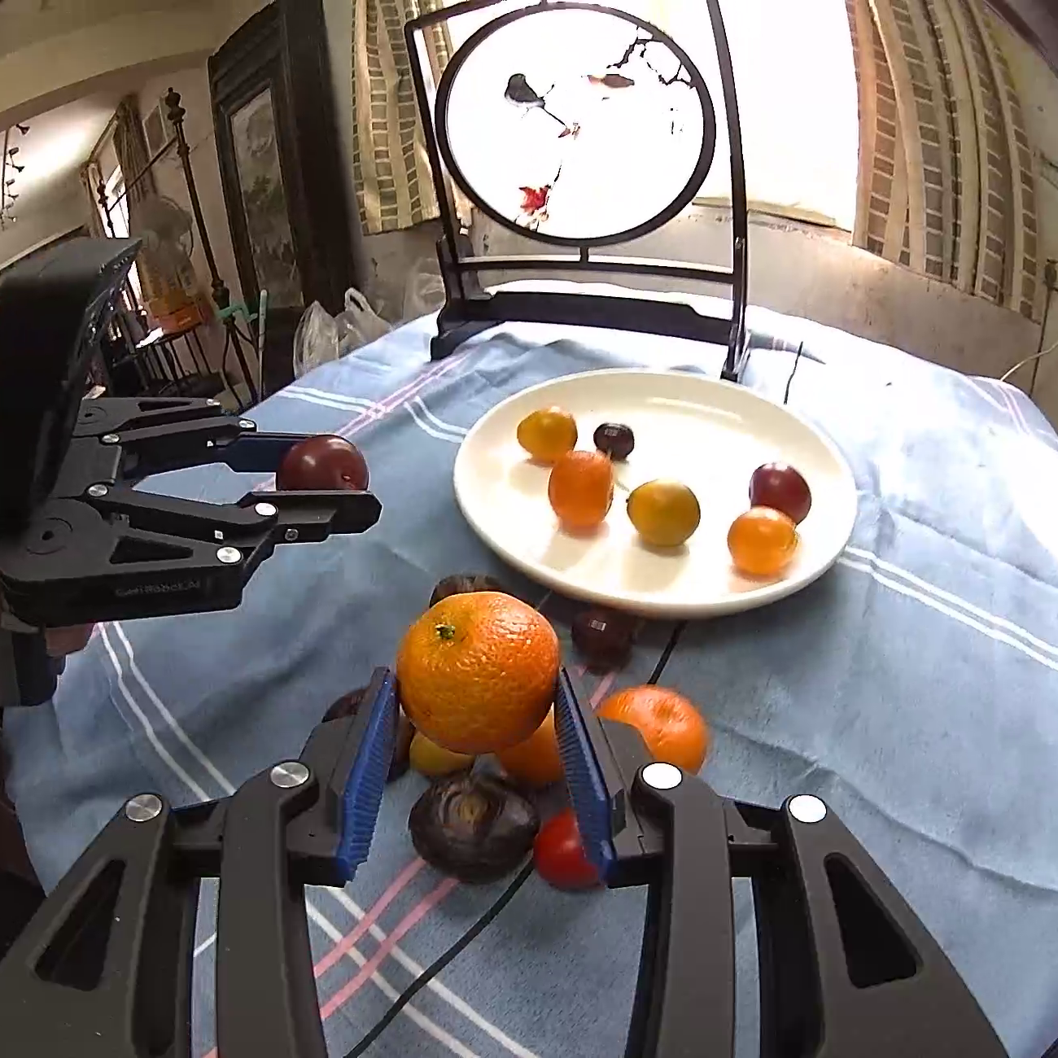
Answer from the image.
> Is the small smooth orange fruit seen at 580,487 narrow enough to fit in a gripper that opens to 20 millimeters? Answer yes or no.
No.
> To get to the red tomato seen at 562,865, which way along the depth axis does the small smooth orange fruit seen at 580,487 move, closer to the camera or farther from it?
Closer.
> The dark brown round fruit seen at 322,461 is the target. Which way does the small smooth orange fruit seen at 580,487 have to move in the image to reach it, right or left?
Left.
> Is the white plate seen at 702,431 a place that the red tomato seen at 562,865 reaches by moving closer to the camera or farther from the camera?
Farther.
